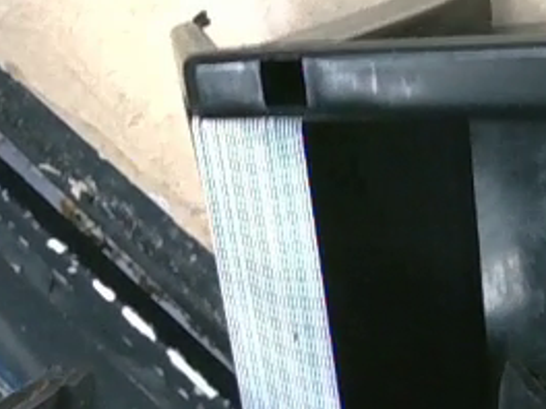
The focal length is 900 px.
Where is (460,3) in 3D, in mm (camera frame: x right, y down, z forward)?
(35, -37, 163)

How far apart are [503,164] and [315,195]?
0.056 meters

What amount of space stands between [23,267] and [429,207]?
15.2 cm

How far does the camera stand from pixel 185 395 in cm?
26.9

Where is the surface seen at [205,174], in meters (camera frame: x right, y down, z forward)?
(-0.012, -0.006, 0.168)

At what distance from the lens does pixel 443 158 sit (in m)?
0.187

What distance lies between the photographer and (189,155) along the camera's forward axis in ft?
0.794

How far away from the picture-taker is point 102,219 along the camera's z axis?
26.8 cm

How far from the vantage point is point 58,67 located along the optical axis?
0.256 meters

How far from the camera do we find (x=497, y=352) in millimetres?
208

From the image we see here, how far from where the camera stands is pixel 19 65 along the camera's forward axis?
0.264 m

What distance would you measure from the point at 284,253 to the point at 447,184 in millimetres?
45

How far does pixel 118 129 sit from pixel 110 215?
1.12 inches

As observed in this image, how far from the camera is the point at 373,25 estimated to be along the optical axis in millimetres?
138

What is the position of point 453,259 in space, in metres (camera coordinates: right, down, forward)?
(0.040, 0.012, 0.194)

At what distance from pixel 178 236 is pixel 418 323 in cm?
9.0

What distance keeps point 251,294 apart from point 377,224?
0.090 ft

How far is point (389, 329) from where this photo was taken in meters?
0.178
